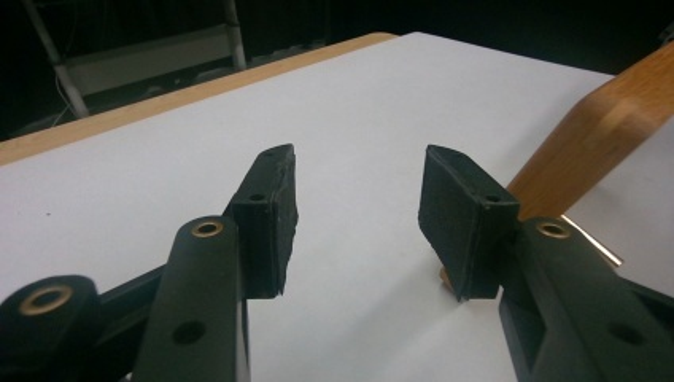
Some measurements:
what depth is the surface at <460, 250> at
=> 0.087 metres
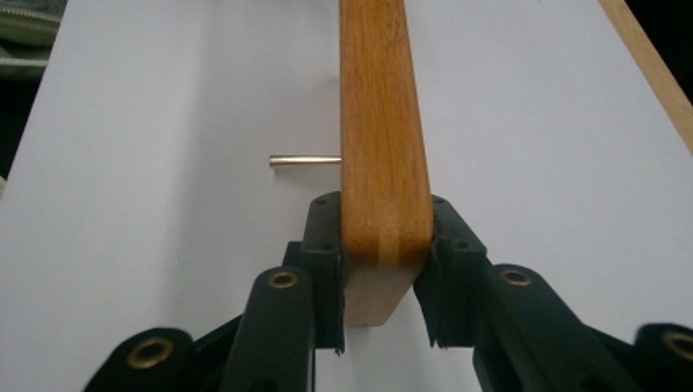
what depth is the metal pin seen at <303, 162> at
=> 0.215 metres
